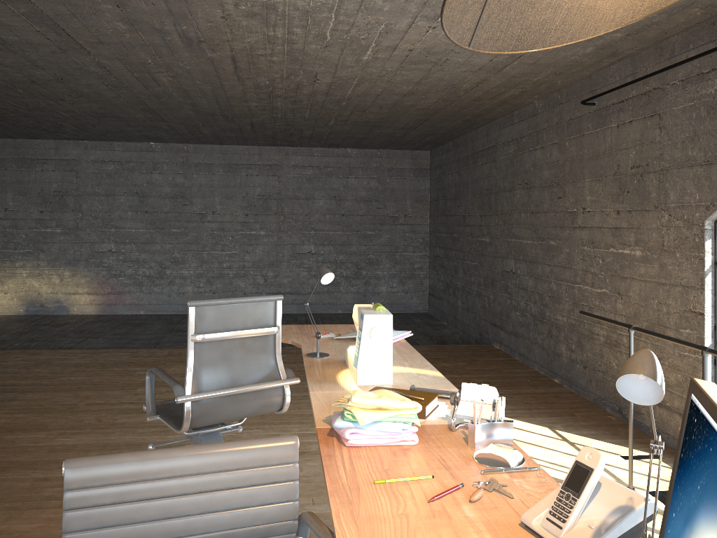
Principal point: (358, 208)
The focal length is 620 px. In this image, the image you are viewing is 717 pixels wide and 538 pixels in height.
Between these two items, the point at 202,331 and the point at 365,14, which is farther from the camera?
the point at 365,14

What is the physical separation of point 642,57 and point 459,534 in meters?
3.76

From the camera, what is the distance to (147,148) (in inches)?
370

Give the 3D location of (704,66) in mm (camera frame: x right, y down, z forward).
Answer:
(1971, -812, 3518)

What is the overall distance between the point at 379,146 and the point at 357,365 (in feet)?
23.9

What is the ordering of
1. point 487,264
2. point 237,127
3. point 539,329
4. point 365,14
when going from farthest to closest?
point 237,127 > point 487,264 > point 539,329 > point 365,14

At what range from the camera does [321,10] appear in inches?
135

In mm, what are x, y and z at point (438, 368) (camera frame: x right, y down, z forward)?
(743, 1482, 5730)

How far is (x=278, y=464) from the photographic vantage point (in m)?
1.37

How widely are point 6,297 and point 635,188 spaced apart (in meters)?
8.71

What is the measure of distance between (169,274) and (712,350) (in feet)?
26.6

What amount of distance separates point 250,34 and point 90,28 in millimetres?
971

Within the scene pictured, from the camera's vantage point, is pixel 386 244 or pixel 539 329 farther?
pixel 386 244

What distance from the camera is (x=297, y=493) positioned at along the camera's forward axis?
1.37 metres

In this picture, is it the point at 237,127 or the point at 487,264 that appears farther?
the point at 237,127

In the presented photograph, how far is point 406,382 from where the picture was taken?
2.36 metres

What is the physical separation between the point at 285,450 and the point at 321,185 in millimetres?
8394

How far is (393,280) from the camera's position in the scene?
32.3 feet

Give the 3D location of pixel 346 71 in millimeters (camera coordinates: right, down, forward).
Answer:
(-90, -1066, 4808)

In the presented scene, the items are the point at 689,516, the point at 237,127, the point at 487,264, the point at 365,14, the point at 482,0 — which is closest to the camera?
the point at 689,516

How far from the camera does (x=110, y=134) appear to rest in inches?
337

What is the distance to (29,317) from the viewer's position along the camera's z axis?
8.86 m

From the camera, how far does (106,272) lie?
9.27 m
